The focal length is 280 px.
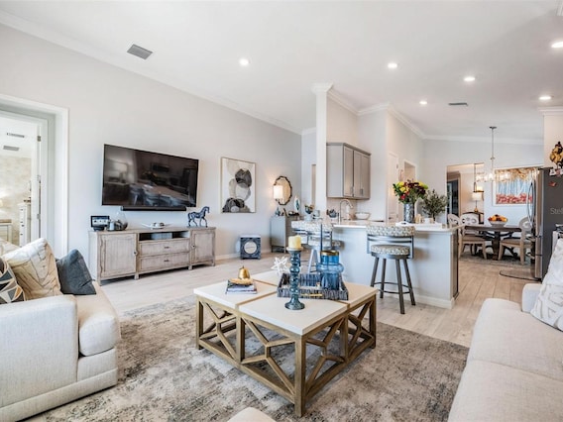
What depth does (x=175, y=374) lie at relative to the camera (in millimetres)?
1729

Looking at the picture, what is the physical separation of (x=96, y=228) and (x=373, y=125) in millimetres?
5174

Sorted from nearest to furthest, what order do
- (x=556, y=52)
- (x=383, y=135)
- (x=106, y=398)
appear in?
(x=106, y=398), (x=556, y=52), (x=383, y=135)

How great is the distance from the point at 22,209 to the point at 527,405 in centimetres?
618

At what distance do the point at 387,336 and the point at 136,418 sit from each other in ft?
6.10

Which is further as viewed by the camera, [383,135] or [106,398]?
[383,135]

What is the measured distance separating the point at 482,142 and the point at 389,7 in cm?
627

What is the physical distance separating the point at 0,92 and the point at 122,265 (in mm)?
2460

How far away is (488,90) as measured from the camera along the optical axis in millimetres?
4755

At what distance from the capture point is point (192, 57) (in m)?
3.94

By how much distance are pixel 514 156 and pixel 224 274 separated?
769 centimetres

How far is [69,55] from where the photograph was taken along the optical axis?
363 centimetres

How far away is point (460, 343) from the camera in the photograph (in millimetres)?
2285

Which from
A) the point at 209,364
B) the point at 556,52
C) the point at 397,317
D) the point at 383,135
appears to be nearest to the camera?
the point at 209,364

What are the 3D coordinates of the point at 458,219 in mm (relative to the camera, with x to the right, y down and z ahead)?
(4375, 209, 7280)

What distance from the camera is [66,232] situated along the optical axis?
3.66 m

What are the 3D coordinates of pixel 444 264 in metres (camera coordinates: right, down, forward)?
(1.77, 0.59, 3.18)

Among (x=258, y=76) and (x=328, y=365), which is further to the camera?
(x=258, y=76)

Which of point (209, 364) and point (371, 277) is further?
point (371, 277)

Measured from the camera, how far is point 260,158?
6.46 metres

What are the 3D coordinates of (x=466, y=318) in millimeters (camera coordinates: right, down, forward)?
(1777, 1037, 2833)

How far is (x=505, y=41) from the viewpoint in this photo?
342 centimetres

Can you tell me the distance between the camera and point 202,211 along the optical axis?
199 inches
